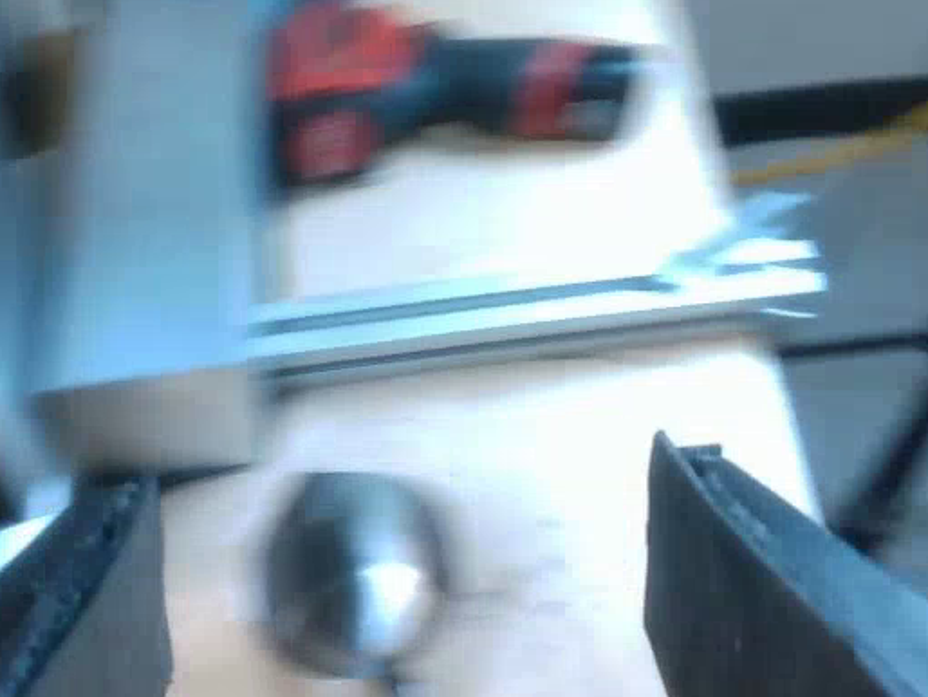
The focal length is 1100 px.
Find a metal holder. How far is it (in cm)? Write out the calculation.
Position in the image: (345, 575)
Endpoints: (267, 600), (442, 607)
Apparent size = √((442 - 267)² + (607 - 600)²) = 175 px
Physical size ≈ 5.7 cm
Distance from the camera = focal length · physical size / apparent size = 1100 · 5.7 / 175 = 35.8 cm
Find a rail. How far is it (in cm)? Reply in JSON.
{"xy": [544, 304], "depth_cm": 48.9}
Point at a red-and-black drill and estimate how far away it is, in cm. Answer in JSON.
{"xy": [445, 87], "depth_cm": 56.6}
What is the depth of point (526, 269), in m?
0.499
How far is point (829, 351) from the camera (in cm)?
137.5
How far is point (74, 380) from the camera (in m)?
0.426
